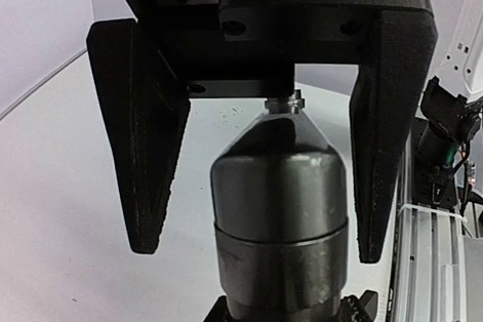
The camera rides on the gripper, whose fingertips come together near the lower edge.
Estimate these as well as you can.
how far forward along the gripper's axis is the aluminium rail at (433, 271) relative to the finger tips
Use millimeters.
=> 210 mm
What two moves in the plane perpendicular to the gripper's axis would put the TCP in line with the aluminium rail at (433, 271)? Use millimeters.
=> right: 173 mm, down: 232 mm
